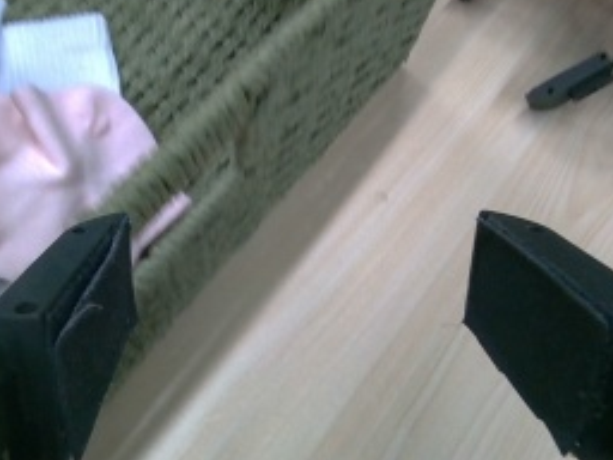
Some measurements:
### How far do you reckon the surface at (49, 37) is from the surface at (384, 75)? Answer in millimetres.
167 millimetres

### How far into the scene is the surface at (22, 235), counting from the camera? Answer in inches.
7.0 inches, roughly.

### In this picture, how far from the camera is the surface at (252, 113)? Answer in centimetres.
Approximately 13.8 centimetres.

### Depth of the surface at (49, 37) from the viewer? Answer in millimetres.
Looks like 237 millimetres.

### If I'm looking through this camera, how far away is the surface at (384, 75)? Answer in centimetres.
The camera is 26.5 centimetres from the surface at (384, 75).

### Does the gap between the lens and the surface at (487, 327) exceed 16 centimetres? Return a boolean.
false

